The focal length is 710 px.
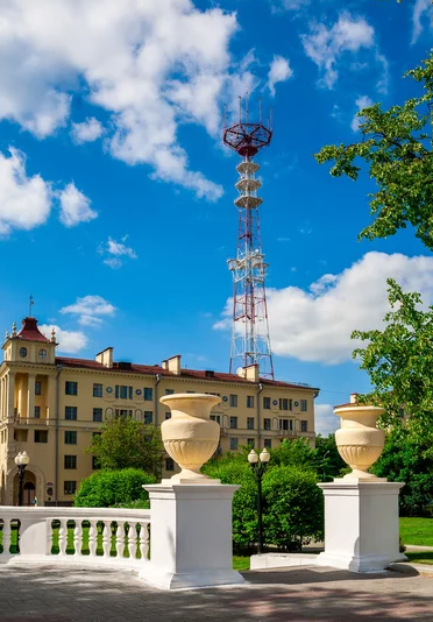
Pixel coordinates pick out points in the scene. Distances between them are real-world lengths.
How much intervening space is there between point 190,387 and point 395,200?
206ft

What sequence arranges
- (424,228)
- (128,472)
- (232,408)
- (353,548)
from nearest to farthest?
(353,548) → (424,228) → (128,472) → (232,408)

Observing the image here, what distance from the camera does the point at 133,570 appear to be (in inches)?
470

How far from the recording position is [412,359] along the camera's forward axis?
14387mm

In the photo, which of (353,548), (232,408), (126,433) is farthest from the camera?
(232,408)

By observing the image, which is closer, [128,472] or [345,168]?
[345,168]

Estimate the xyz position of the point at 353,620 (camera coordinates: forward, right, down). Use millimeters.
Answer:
(7954, 1523, 3440)

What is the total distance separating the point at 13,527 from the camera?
41975 mm

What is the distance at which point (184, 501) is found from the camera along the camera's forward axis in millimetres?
10432

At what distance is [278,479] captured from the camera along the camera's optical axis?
25.3 m

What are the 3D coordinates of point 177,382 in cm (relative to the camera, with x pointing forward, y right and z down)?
(7706, -421, 773)

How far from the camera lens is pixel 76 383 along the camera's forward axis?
71618mm

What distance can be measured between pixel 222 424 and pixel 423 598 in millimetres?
69795

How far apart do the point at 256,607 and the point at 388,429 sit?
10693 millimetres

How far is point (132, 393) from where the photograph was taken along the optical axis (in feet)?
245

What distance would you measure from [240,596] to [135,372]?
65.9 m

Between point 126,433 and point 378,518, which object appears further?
point 126,433

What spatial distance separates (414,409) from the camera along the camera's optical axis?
51.0 ft

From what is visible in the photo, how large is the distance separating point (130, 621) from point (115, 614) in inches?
16.8

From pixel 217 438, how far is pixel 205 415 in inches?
17.2

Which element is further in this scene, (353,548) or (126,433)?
(126,433)

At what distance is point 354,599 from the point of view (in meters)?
9.27

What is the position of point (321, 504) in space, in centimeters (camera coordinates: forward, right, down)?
(2445, 361, 664)
